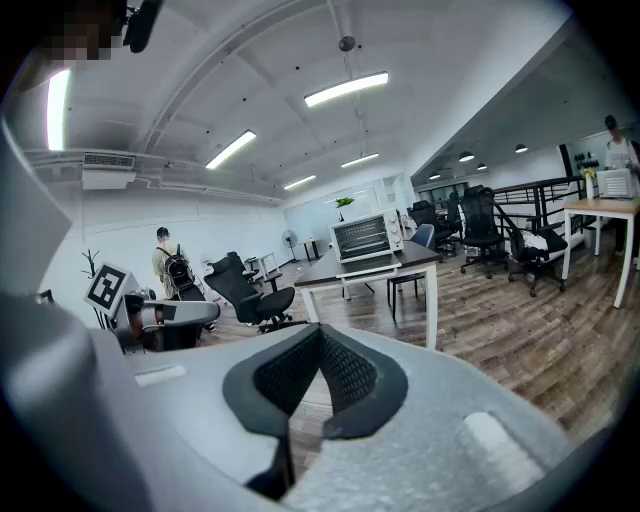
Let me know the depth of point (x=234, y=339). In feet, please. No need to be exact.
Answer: I'd estimate 5 feet.
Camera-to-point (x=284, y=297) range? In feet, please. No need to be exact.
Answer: Close to 5 feet.
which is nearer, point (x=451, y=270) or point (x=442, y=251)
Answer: Point (x=451, y=270) is the nearer one.
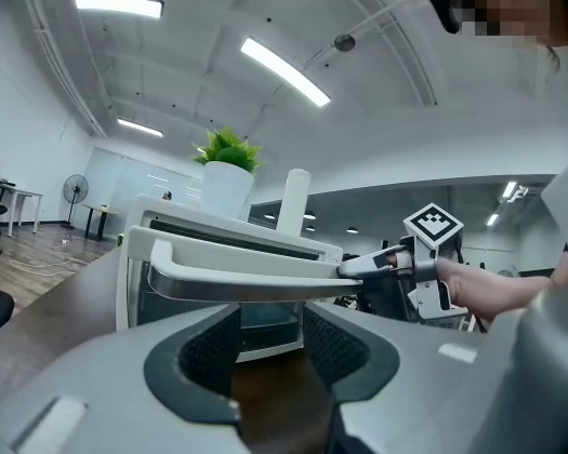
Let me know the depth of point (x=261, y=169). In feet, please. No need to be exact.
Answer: I'd estimate 18 feet.
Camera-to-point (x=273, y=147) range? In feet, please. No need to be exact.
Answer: Close to 15 feet.
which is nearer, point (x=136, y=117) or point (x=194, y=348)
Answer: Point (x=194, y=348) is the nearer one.
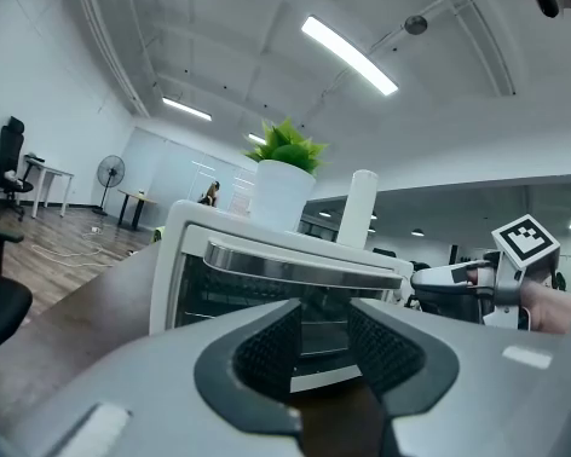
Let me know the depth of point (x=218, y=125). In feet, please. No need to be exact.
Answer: I'd estimate 16 feet.
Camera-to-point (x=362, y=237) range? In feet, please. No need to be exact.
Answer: Close to 1 foot.
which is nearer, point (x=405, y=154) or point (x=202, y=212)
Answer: Point (x=202, y=212) is the nearer one.
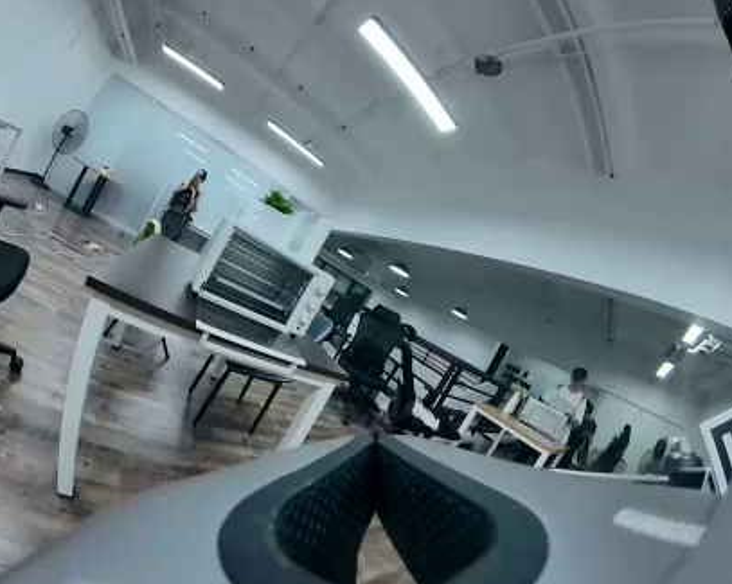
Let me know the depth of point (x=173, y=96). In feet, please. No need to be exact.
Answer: I'd estimate 13 feet.
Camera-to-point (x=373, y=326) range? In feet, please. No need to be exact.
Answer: Close to 10 feet.
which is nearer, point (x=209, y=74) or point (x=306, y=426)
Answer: Point (x=306, y=426) is the nearer one.
